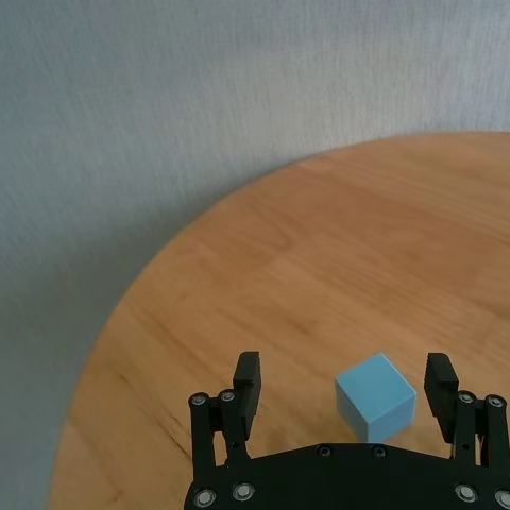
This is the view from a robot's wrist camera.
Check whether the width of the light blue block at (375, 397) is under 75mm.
Yes
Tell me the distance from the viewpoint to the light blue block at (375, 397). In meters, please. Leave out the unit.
0.20
